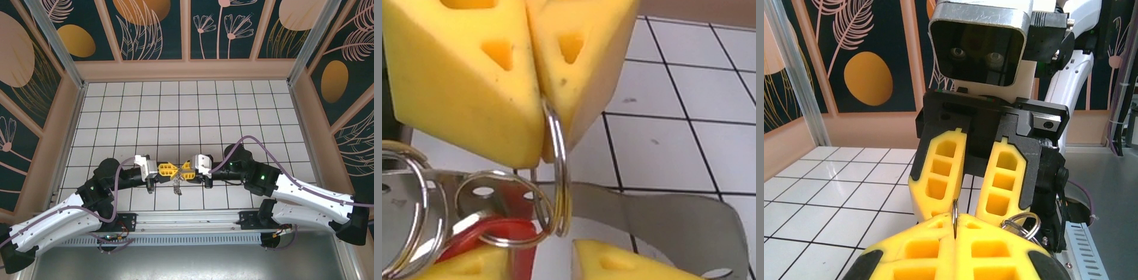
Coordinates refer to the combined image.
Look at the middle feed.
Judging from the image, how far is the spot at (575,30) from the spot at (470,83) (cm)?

About 2.0 cm.

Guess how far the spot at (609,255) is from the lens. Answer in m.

About 0.085 m.

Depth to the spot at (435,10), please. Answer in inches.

About 2.9 in.

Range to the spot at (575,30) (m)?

About 0.080 m.

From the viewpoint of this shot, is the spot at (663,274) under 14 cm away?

Yes.

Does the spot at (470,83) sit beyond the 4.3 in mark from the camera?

No.

